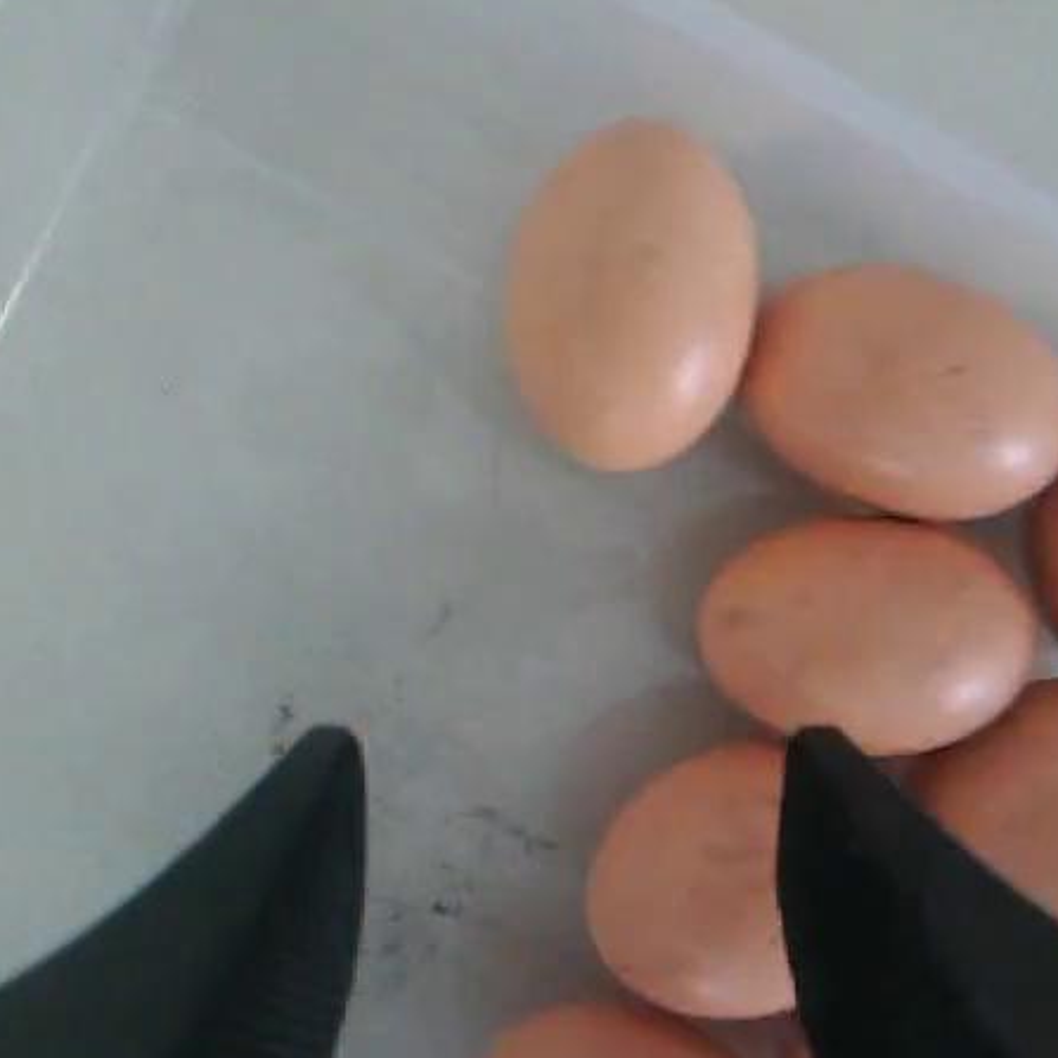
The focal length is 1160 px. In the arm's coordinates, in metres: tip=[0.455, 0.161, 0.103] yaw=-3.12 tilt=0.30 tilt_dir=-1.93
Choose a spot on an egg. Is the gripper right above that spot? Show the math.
Egg: at (701, 891)
Spot straight below the gripper: (517, 621)
Error right in the image ≈ 0.028 m
Error up in the image ≈ -0.037 m
Image right, in the arm's axes = (cos(yaw), sin(yaw)) = (cos(-3.12), sin(-3.12)) = (-1.000, -0.022)
Image up, in the arm's axes = (-sin(yaw), cos(yaw)) = (0.022, -1.000)
Move = error right * image right + error up * image up = 0.028 * (-1.000, -0.022) + (-0.037) * (0.022, -1.000) = (-0.029, 0.036) m
Goal = tip + move = (0.455, 0.161) + (-0.029, 0.036) = (0.426, 0.197) m
Distance to move = sqrt((-0.029)^2 + 0.036^2) = 0.046 m
Lined up (within 0.02 m)? 0.046 >= 0.02, so no
